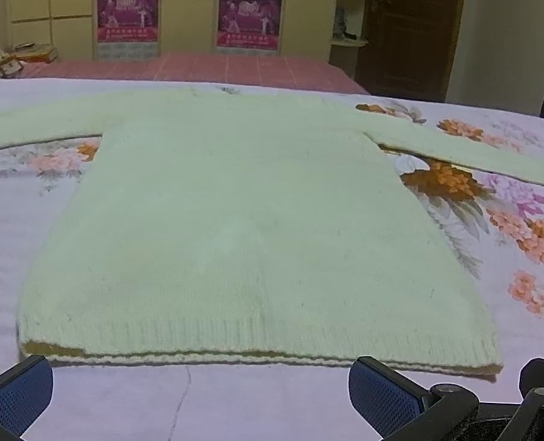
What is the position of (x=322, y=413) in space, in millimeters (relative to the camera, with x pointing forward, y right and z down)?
(299, 39, 134)

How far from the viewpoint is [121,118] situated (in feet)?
2.234

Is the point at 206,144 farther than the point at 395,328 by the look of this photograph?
Yes

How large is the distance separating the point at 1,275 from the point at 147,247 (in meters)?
0.143

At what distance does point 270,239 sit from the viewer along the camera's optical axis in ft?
1.510

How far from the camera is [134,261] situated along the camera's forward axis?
400mm

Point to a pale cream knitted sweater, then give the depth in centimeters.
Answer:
[238, 226], 47.0 centimeters

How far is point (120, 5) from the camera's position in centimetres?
252.5

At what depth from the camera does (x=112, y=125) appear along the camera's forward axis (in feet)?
2.158

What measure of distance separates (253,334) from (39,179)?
0.353m

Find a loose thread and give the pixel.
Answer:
(172,419)

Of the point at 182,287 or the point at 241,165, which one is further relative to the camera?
the point at 241,165

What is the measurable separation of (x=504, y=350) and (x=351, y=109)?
0.571 meters

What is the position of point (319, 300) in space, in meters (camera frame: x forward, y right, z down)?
(0.392, 0.042, 0.069)

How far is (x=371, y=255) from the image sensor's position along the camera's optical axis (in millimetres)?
461

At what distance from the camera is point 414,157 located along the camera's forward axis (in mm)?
710

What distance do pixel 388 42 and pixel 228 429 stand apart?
3.733m

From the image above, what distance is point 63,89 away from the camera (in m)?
0.764

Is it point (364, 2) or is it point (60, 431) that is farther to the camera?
point (364, 2)
